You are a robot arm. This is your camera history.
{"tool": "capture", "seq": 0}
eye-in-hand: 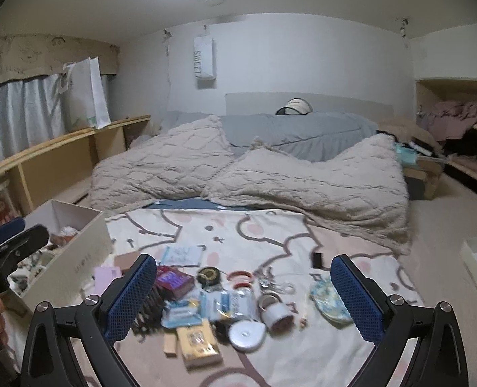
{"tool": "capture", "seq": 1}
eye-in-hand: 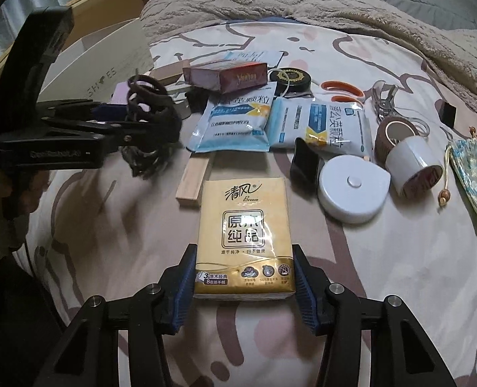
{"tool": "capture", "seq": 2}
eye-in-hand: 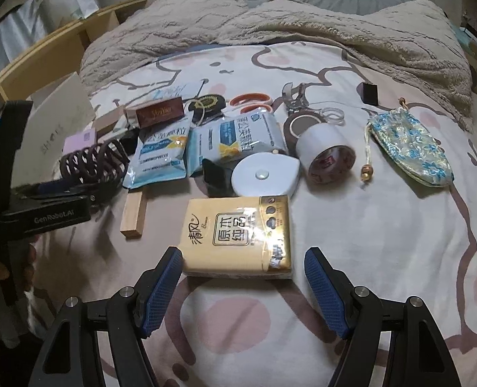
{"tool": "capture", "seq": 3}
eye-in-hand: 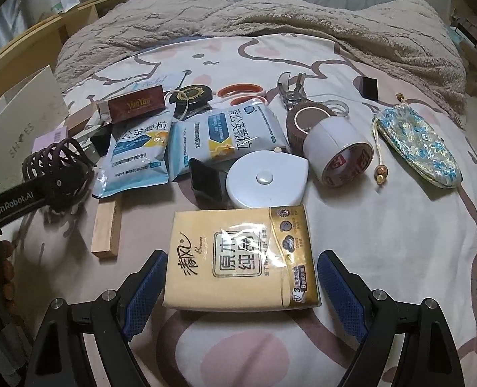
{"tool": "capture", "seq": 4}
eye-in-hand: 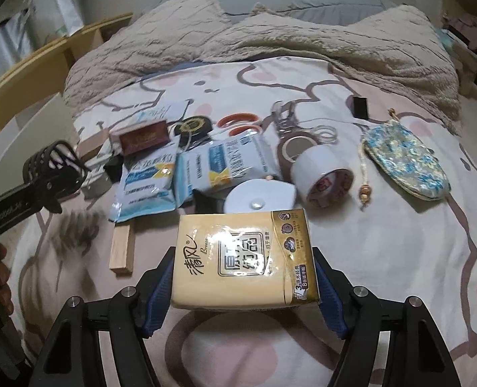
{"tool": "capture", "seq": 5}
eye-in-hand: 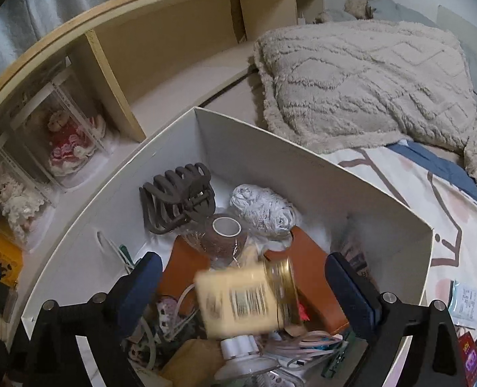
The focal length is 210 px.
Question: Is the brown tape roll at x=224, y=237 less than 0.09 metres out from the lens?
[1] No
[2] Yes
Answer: [1]

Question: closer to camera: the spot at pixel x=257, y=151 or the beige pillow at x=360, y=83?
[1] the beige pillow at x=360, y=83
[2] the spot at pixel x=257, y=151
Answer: [2]

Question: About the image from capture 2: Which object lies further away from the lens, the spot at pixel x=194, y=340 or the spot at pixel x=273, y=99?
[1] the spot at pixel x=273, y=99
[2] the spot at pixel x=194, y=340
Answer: [1]

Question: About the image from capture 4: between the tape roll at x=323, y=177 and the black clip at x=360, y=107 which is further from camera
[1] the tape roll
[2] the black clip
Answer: [2]

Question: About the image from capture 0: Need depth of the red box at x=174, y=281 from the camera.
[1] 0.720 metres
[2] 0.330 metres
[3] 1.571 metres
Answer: [2]

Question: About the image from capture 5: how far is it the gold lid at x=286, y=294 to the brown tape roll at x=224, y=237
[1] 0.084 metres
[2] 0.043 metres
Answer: [1]

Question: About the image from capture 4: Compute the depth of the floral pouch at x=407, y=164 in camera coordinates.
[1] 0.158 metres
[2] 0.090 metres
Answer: [1]

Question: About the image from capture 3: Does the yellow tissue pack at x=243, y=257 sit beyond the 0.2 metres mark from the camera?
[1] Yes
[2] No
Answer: [2]

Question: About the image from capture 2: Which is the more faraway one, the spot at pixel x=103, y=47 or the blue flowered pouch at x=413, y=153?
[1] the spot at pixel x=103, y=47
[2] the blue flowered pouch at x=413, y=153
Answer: [1]

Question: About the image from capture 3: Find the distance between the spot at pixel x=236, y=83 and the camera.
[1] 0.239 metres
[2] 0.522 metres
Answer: [1]

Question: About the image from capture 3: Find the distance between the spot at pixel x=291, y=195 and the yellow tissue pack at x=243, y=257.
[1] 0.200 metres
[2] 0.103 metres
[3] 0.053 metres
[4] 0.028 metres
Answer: [3]

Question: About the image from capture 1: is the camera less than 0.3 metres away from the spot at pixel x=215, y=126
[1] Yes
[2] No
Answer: [1]

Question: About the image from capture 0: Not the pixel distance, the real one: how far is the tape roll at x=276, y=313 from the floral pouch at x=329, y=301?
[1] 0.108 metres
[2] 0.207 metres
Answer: [1]

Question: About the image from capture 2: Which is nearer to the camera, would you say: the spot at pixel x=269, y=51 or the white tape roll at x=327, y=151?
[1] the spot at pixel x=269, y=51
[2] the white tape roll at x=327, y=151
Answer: [2]

